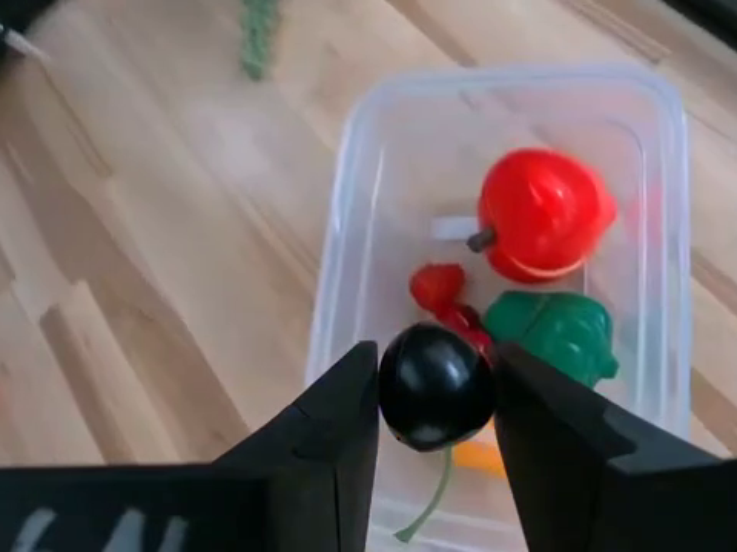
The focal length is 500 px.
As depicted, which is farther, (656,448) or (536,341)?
(536,341)

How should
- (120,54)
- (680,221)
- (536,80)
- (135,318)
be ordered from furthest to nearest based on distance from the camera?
(120,54) → (135,318) → (536,80) → (680,221)

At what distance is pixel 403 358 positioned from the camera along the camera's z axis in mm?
97

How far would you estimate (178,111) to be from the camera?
1.147 ft

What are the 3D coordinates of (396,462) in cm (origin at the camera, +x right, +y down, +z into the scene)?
(1.5, 9.4, 25.1)

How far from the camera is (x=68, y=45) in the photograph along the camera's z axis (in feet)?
1.317

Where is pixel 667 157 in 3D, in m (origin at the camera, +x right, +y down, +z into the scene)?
(0.099, -0.039, 0.160)

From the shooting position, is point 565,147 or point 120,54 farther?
point 120,54

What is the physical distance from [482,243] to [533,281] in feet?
0.092

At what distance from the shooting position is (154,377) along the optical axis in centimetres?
30.7

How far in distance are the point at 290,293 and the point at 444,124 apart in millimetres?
131

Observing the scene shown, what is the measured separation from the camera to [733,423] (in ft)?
0.683

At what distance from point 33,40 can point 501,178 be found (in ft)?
1.357

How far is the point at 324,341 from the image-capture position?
186 millimetres

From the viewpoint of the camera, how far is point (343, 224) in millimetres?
193

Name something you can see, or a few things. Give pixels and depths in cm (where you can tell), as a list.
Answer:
- big red tomato-like fruit (545, 213): 20.0 cm
- small glossy black ball-shaped fruit (433, 382): 9.3 cm
- green pepper (553, 333): 19.5 cm
- clear tupperware (352, 244)

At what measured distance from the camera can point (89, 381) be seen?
0.321m
